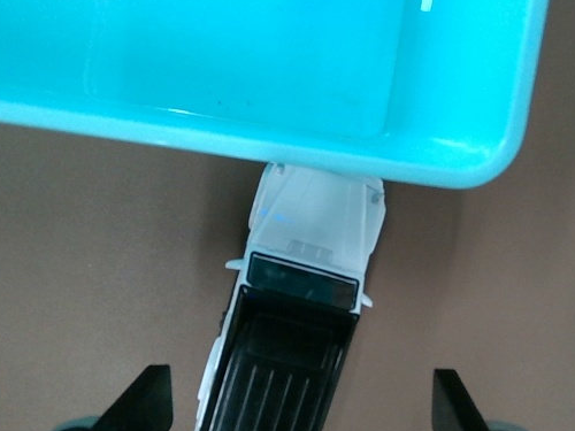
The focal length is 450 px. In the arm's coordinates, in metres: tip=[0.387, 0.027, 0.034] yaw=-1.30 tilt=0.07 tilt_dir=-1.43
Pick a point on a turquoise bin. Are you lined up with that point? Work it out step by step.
Turquoise bin: pixel (374, 55)
Spot straight below the gripper: (305, 377)
Offset right in the image ≈ 0.032 m
Offset up in the image ≈ 0.124 m
Image right, in the arm's axes = (cos(yaw), sin(yaw)) = (cos(-1.30), sin(-1.30)) = (0.267, -0.964)
Image up, in the arm's axes = (-sin(yaw), cos(yaw)) = (0.964, 0.267)
Move = offset right × image right + offset up × image up = 0.032 × (0.267, -0.964) + 0.124 × (0.964, 0.267) = (0.128, 0.002) m
Goal = tip + move = (0.387, 0.027) + (0.128, 0.002) = (0.515, 0.029) m
Length of the move = √(0.128² + 0.002²) = 0.128 m
Lined up (within 0.02 m)? 0.128 ≥ 0.02, so no
